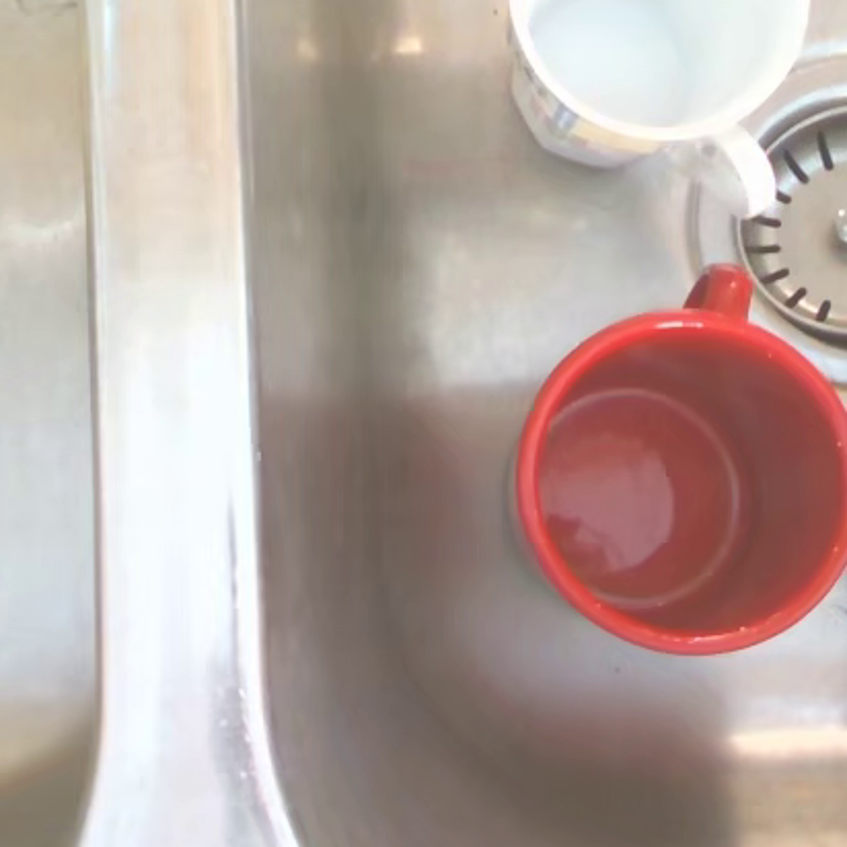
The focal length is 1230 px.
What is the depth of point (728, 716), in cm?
41.3
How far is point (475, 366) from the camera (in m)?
0.423
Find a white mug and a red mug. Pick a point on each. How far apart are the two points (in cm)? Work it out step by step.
White mug: at (660, 17), depth ~ 41.1 cm
Red mug: at (691, 480), depth ~ 41.6 cm
Difference in the image plane ~ 15.5 cm
Depth difference = 41.6 - 41.1 = 0.5 cm
Straight-line distance = sqrt(difference in the image plane**2 + depth difference**2) = sqrt(15.5**2 + 0.5**2) = 15.5 cm
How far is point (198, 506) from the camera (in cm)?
22.4
